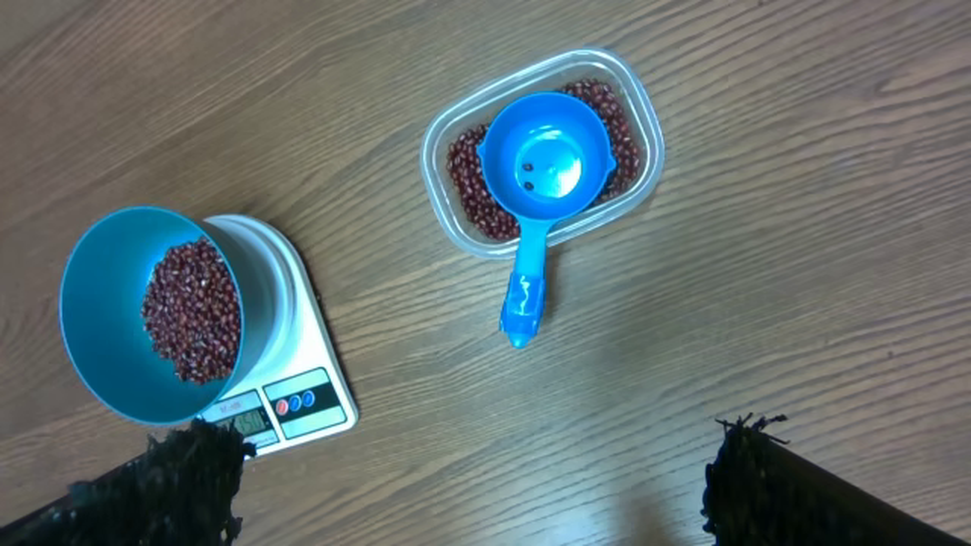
The along-axis distance from the fingertips to the small bright blue plastic scoop works out to 0.304 meters.
The along-axis distance from the fingertips to the round deep teal-blue bowl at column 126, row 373 works out to 0.261 meters.
Getting the TCP in line with the small bright blue plastic scoop takes 0.045 meters to the right and 0.000 meters up.
With the gripper as reference, the round deep teal-blue bowl sits to the left.
